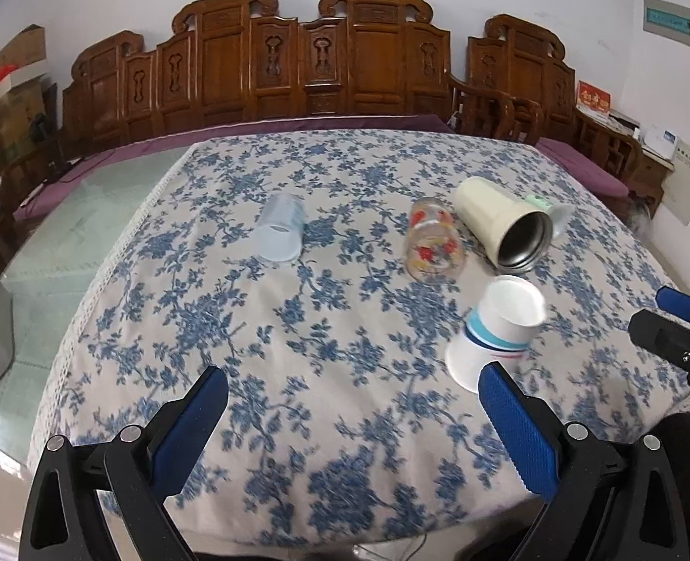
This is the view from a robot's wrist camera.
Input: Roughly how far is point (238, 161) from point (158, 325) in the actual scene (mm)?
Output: 425mm
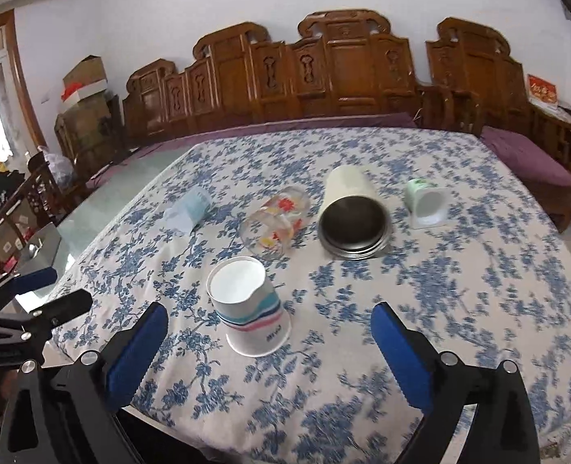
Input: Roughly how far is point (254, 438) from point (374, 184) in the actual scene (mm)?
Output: 436mm
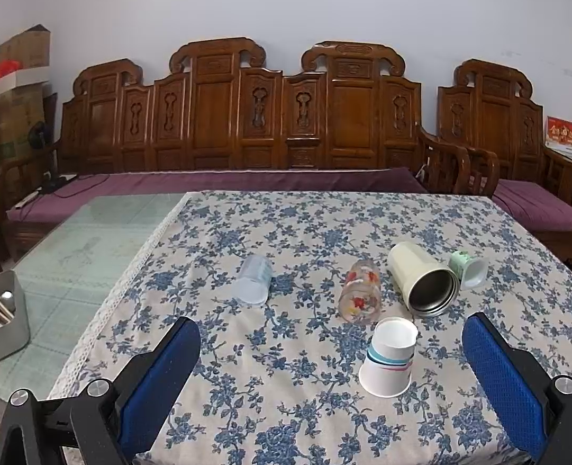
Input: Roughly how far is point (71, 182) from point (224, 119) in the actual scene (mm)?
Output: 946mm
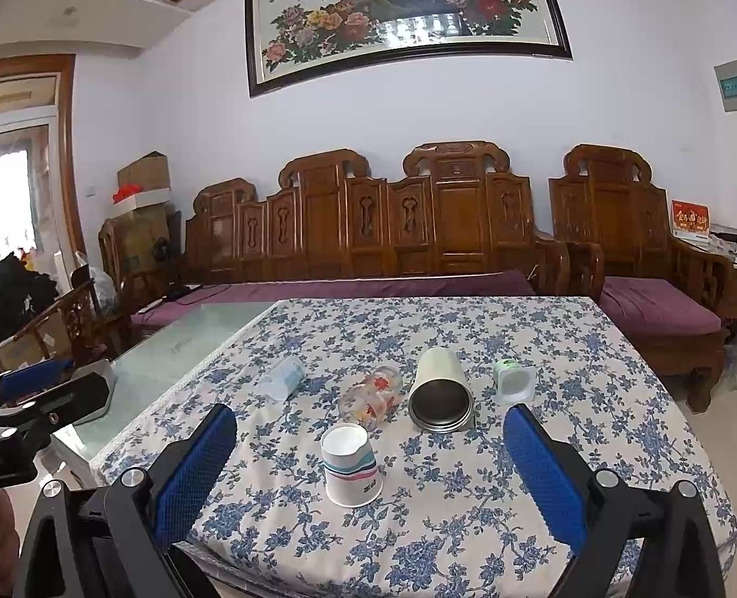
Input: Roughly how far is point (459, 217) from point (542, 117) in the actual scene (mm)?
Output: 699mm
